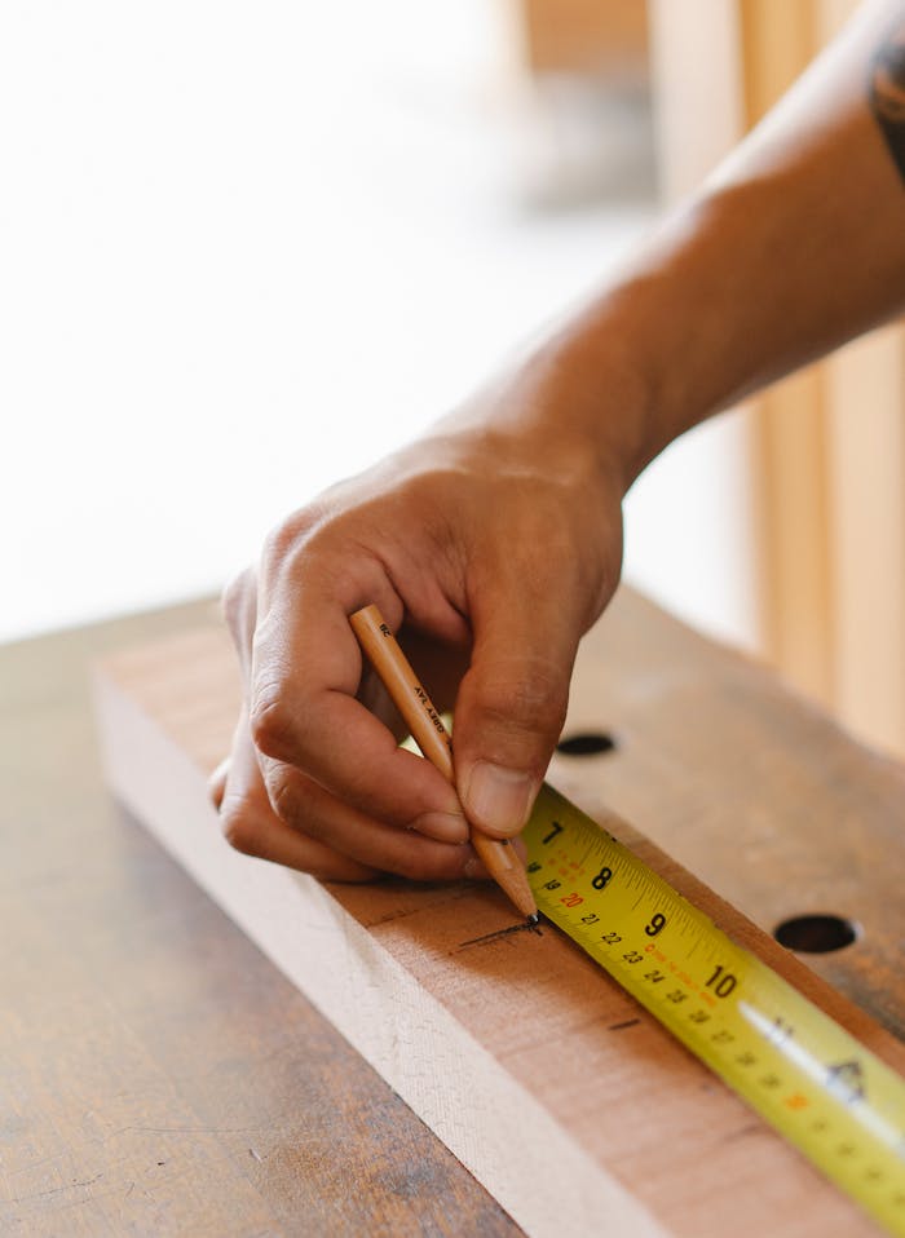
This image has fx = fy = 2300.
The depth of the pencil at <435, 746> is 53.5 cm.
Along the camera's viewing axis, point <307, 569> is 54.2 cm out.
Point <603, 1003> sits 49.4 cm from the camera.
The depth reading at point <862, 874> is 59.8 cm.
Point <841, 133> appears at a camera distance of 62.5 cm.
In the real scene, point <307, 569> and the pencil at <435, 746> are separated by 5.2 cm, point to point.
